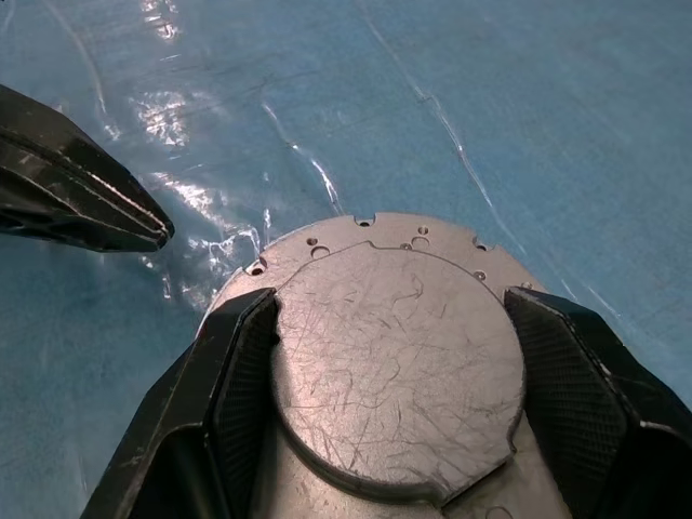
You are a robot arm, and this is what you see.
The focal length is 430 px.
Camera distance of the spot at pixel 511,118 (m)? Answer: It's roughly 0.197 m from the lens.
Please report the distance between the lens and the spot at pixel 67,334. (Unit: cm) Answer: I'd estimate 14.0 cm.
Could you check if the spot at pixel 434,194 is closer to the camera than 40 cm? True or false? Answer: true
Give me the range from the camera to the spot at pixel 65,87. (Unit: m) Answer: About 0.204 m from the camera.
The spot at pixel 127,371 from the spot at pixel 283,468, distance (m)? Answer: roughly 0.079 m
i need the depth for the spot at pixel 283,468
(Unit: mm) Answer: The depth is 80 mm.
